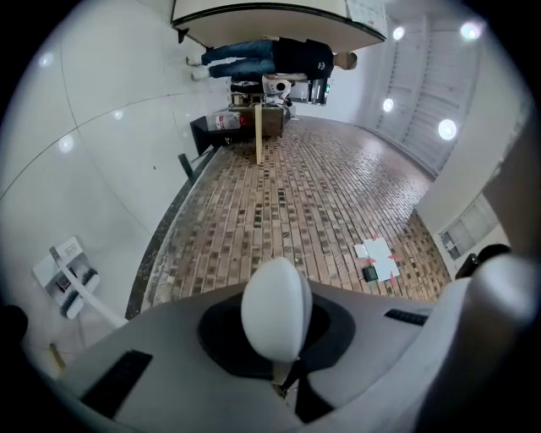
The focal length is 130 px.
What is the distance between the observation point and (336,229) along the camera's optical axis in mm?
783

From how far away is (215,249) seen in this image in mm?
672

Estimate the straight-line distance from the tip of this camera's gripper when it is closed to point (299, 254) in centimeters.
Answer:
60.3

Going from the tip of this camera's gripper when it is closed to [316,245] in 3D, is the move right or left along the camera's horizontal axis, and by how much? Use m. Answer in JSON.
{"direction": "right", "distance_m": 0.255}

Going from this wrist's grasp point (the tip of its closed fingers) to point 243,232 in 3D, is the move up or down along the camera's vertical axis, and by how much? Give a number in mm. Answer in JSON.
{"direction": "down", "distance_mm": 62}

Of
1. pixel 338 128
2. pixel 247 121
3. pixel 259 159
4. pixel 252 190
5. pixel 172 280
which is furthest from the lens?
pixel 338 128

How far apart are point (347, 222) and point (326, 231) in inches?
7.49

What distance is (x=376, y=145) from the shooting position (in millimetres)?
2505

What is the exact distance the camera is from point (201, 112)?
1143mm

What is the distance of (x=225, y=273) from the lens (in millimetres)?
588

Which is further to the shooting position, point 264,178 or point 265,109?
point 265,109

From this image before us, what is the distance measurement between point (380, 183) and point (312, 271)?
1.407m

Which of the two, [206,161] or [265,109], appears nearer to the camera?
[206,161]

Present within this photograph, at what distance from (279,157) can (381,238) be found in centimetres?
129.3

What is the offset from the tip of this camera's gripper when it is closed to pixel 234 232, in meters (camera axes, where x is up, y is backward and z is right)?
(-0.058, -0.642, -0.233)

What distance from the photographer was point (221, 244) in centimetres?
69.2

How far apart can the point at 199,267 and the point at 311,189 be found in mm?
995

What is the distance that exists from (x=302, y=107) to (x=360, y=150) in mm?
3779

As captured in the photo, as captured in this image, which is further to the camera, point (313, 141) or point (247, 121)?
point (313, 141)

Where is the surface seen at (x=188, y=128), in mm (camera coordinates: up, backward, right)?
(827, -958, -803)

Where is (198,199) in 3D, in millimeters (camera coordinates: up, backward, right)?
(117, -927, -582)

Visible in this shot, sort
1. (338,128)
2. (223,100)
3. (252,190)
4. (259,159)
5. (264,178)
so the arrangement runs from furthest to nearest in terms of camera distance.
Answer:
(338,128), (223,100), (259,159), (264,178), (252,190)

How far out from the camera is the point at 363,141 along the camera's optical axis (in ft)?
8.052

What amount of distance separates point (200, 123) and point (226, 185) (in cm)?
85.2

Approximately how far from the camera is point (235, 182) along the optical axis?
1079 millimetres

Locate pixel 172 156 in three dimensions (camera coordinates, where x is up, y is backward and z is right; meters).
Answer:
(0.471, -0.829, -0.801)

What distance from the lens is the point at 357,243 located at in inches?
28.00
